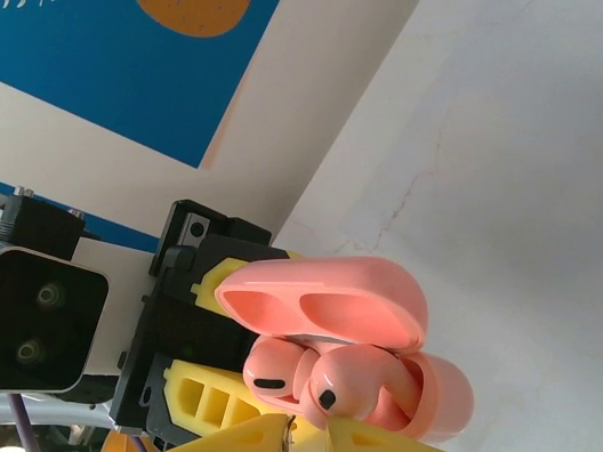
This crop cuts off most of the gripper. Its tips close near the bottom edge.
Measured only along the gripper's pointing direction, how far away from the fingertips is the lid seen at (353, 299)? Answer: 1.2 cm.
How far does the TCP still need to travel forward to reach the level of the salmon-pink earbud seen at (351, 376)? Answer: 0.6 cm.
